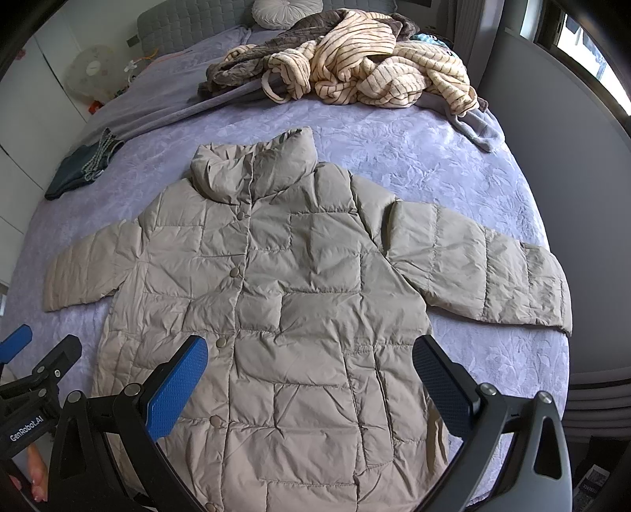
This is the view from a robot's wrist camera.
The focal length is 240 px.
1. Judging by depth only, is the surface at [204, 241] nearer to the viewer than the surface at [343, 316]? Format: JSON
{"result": false}
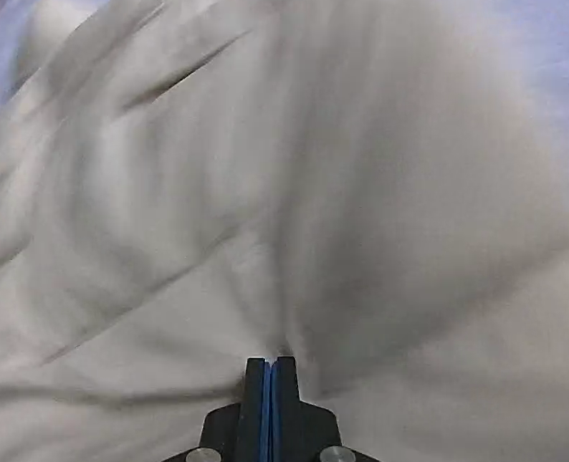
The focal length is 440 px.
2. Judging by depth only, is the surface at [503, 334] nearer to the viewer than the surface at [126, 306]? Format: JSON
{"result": true}
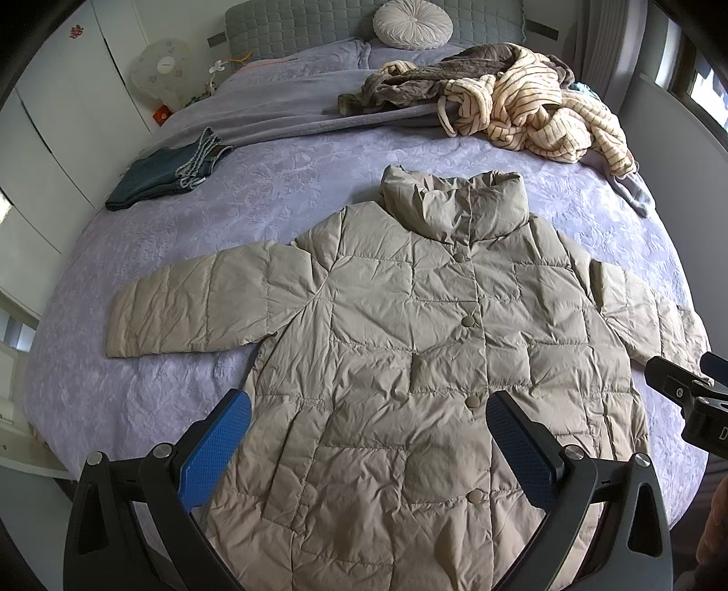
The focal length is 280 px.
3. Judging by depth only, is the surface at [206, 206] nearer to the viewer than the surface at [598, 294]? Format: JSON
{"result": false}
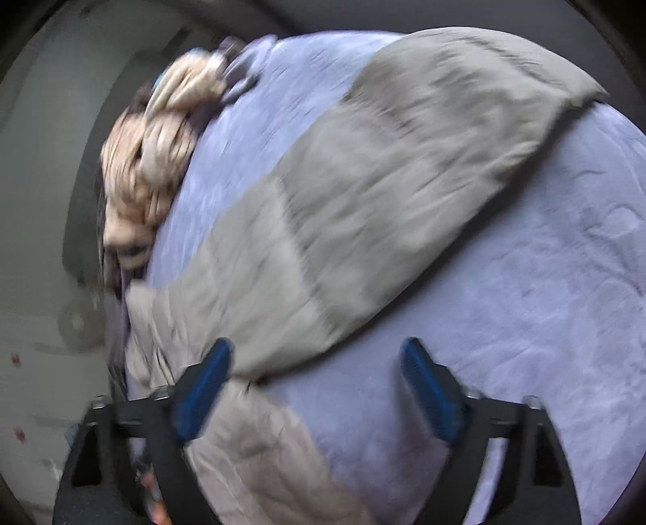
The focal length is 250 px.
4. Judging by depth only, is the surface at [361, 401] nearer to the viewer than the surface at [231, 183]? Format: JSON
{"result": true}
